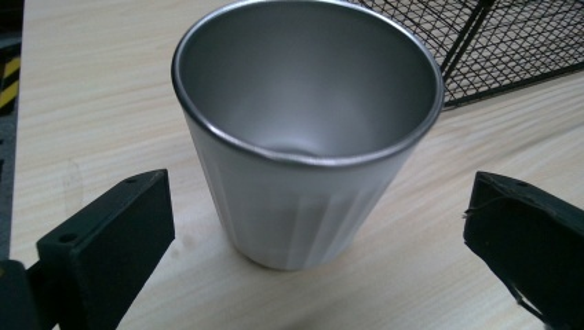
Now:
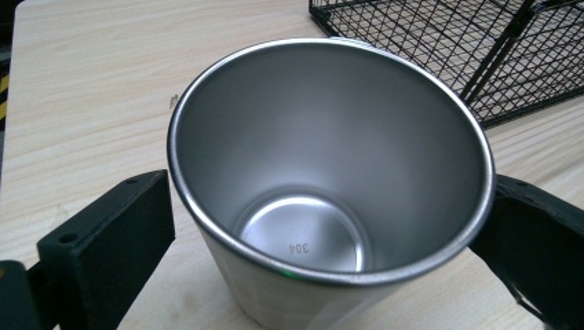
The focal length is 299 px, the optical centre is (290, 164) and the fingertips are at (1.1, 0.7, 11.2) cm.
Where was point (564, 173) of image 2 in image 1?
[541, 143]
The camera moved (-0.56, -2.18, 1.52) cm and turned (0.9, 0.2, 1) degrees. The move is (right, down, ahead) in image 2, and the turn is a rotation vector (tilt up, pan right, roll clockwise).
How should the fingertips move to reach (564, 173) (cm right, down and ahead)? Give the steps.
Same point in image 1: (541, 143)
Lens distortion: small
Corrected for the turn = (541, 143) rotated by (-0.9, -0.2, -1) degrees = (539, 143)
Disparity in y = 143 − 173 = -30 px
Pixels from centre = 143 − 164 = -21 px
Depth = (focal length × move down − pixels from centre × move ahead) / disparity = (299 × (-2.18) − (-21) × 1.52) / (-30) = (-651.82 − (-31.92)) / (-30) = -619.9 / (-30) = 20.7 cm
Right of the camera ≈ 19.1 cm
Down from the camera ≈ 0.7 cm
From the fingertips = (right, down, depth) − fingertips = (19.1, 0.7, 20.7) − (1.1, 0.7, 11.2) = (18.0, 0.0, 9.5) cm
Between the fingers? no
